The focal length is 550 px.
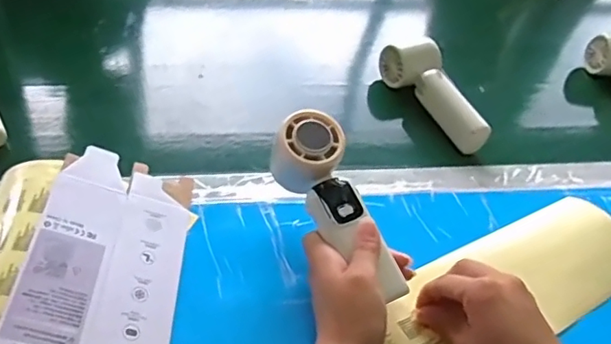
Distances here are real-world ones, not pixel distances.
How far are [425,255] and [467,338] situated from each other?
0.123 metres

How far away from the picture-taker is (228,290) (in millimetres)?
443

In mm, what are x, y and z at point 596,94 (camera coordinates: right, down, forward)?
(387, -105, 784)

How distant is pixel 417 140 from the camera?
0.666 m

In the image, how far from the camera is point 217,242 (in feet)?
1.541

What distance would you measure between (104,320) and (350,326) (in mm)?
176

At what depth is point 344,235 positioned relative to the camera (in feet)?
1.419

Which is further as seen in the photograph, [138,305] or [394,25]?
[394,25]

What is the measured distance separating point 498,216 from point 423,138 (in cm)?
14.4

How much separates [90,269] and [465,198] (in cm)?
36.1

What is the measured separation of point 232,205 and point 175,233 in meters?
0.063

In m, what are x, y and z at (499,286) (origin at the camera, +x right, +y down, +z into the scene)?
(0.133, 0.080, 0.398)

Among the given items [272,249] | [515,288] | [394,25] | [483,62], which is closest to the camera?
[515,288]

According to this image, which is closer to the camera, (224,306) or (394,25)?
(224,306)

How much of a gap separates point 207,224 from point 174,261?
0.165 feet

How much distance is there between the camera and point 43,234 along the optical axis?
40.3 centimetres

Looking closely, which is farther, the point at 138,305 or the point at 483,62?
the point at 483,62

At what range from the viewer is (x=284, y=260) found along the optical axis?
0.469m

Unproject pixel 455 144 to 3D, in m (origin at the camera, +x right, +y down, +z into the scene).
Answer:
(0.166, -0.031, 0.640)

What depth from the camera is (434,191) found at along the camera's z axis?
1.856 feet

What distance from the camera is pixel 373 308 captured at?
1.240 feet

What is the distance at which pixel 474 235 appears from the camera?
53.1 centimetres

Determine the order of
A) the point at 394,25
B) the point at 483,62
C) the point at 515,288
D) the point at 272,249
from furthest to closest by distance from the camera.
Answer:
the point at 483,62 > the point at 394,25 > the point at 272,249 > the point at 515,288
